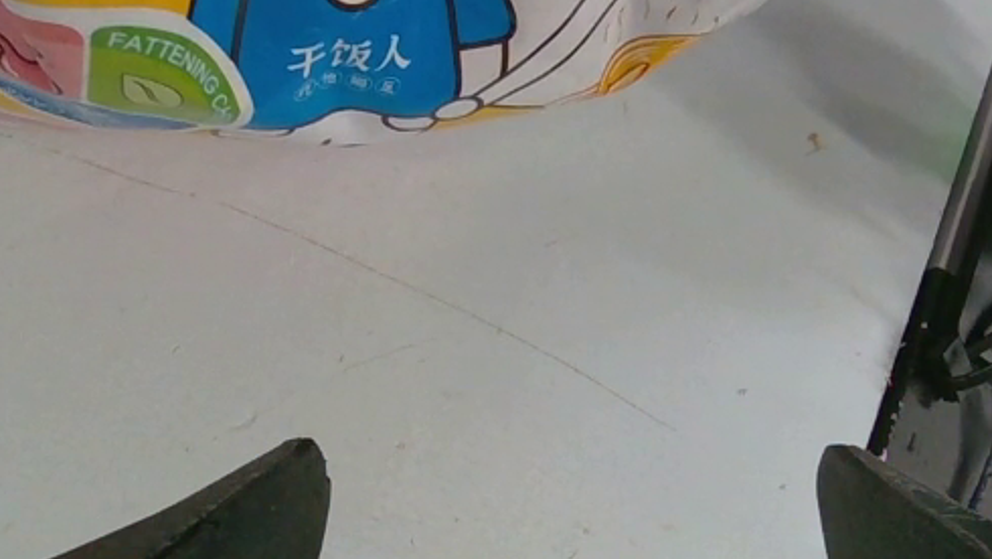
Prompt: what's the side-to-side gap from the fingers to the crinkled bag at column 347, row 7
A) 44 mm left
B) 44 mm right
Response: A

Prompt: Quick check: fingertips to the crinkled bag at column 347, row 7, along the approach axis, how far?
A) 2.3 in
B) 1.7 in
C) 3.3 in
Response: C

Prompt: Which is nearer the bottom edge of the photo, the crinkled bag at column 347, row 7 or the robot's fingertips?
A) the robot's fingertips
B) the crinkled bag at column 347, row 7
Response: A

